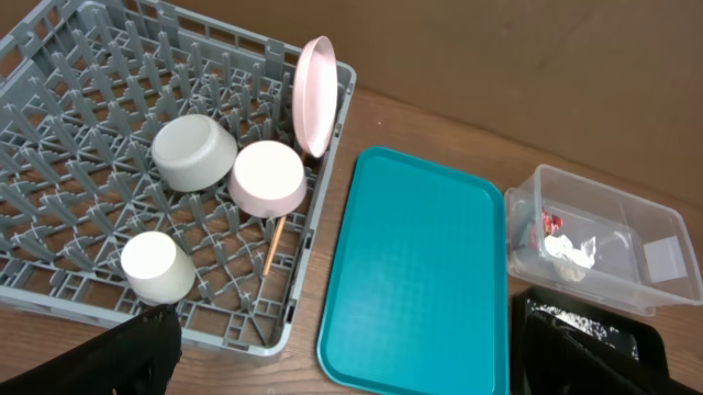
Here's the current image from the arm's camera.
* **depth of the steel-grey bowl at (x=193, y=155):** 18.6 inches
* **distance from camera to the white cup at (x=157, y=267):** 15.5 inches
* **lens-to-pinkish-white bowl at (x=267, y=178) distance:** 19.8 inches
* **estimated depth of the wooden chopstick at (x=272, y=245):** 20.8 inches
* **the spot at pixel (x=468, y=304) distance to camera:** 23.4 inches
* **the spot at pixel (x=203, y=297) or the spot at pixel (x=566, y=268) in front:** the spot at pixel (x=203, y=297)
